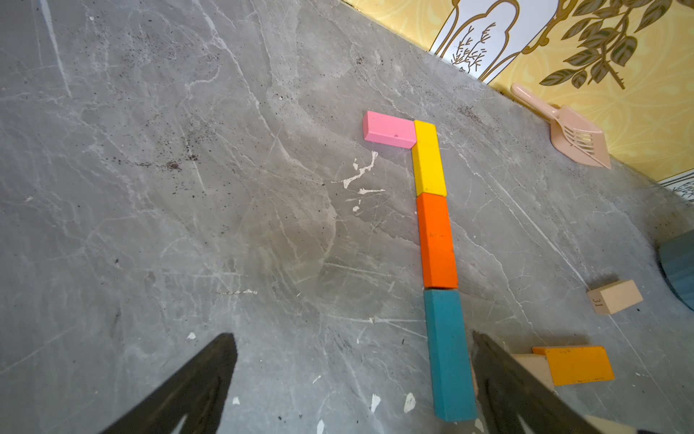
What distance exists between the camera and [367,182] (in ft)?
0.835

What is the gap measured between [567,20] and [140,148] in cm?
53.7

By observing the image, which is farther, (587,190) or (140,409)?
(587,190)

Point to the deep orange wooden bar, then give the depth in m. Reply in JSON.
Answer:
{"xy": [438, 241], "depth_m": 0.238}

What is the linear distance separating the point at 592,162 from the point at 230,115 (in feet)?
1.736

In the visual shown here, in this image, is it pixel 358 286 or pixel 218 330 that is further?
pixel 358 286

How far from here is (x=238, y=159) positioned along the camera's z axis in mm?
219

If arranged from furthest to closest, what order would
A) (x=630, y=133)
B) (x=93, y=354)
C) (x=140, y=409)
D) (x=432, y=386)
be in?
(x=630, y=133) > (x=432, y=386) > (x=93, y=354) > (x=140, y=409)

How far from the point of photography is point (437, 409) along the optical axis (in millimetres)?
191

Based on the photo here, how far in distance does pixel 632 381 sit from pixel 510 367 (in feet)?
1.143

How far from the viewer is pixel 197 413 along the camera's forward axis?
3.18 inches

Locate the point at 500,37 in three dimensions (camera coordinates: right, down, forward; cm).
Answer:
(23.5, -25.2, 37.6)

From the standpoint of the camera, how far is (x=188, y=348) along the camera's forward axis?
6.34 inches

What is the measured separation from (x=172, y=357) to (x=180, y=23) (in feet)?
0.966

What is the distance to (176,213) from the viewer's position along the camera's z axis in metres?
0.187

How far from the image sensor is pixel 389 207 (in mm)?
251

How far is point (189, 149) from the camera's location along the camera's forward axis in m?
0.208

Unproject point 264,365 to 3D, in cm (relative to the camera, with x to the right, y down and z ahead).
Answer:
(-5.9, 10.2, 17.0)

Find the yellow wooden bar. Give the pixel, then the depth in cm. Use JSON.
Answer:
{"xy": [429, 158], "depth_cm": 27.6}

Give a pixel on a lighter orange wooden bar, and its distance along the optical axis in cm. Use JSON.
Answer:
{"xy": [575, 364], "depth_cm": 23.5}

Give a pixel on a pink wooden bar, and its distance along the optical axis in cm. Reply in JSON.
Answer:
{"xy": [388, 129], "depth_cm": 27.1}
